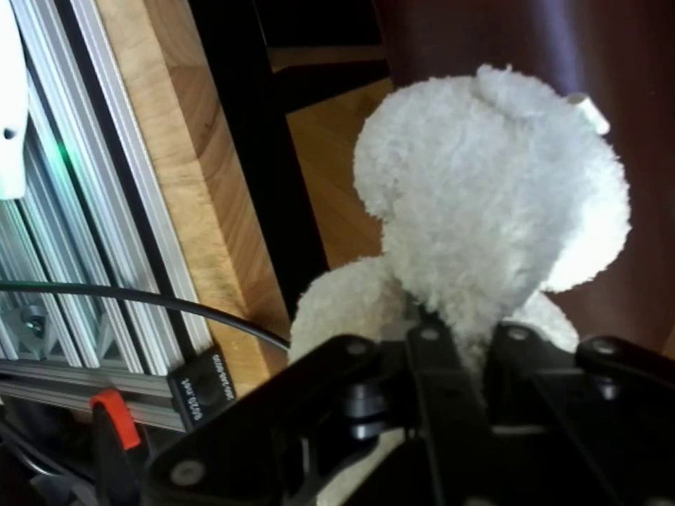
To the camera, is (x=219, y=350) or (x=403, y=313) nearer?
(x=403, y=313)

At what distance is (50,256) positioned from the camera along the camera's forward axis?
1.107 feet

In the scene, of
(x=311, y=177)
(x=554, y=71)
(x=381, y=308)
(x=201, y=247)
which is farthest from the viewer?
(x=311, y=177)

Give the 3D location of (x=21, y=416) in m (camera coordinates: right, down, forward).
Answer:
(-0.276, 0.143, 0.456)

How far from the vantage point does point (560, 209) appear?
5.13 inches

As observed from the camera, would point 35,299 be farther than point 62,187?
Yes

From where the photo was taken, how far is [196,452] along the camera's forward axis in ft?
0.29

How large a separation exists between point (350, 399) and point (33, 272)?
317mm

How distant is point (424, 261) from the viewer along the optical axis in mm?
136

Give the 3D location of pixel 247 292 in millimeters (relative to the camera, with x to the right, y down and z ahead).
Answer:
(-51, 23, 294)

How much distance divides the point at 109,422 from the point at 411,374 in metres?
0.29

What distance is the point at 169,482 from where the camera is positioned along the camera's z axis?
0.266ft

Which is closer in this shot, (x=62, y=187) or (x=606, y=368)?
(x=606, y=368)

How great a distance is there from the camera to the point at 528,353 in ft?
0.38

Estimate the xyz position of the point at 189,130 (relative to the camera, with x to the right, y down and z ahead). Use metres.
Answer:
(-0.077, -0.064, 0.271)

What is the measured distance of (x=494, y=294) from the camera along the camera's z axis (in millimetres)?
131

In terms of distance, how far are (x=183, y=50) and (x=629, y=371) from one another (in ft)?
0.83

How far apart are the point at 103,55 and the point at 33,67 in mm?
42

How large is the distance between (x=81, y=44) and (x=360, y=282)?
0.719 feet

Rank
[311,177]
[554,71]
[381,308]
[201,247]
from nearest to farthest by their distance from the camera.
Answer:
[381,308] → [554,71] → [201,247] → [311,177]

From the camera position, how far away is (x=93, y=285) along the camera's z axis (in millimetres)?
307

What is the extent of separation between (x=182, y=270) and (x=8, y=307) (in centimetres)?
18.1

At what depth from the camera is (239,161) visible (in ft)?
0.98
